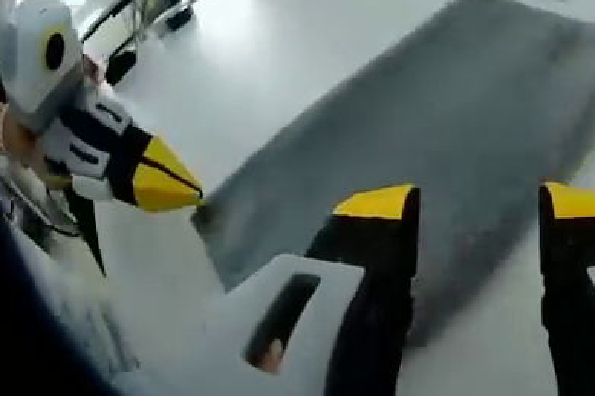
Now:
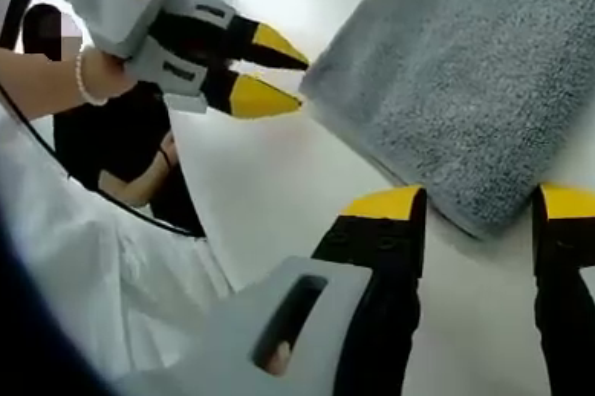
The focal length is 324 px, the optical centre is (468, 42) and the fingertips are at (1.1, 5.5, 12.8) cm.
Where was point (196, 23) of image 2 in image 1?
[95, 122]
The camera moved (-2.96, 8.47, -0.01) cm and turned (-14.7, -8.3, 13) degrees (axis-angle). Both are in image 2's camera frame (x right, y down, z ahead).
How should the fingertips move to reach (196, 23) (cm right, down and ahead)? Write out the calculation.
Match in image 1: (95, 122)
Lens distortion: too large to triangulate
Depth ≈ 17.0 cm
Right of the camera ≈ -19.4 cm
Down from the camera ≈ -1.4 cm
From the fingertips = (right, down, depth) - fingertips = (-19.4, -1.4, 17.0) - (1.1, 5.5, 12.8) = (-20.5, -6.9, 4.2) cm
Between the fingers? no
